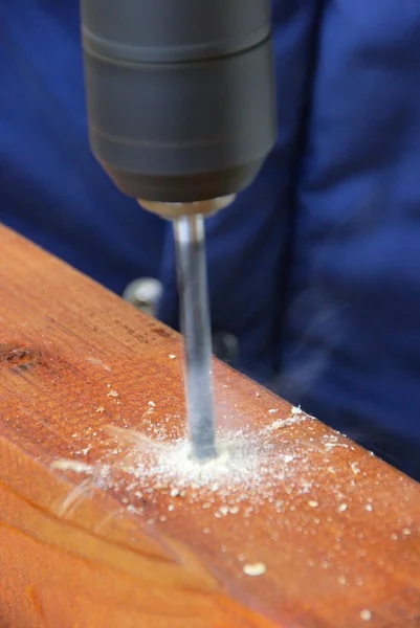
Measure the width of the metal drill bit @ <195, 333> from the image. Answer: About 6 mm.
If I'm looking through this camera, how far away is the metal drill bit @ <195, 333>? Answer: About 306 mm.
